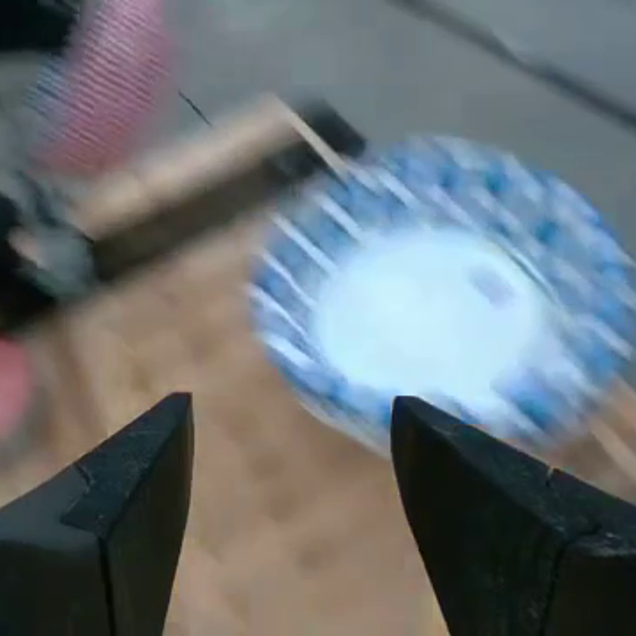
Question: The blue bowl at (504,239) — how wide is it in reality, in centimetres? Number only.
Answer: 19.5

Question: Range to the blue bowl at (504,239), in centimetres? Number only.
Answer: 31.2

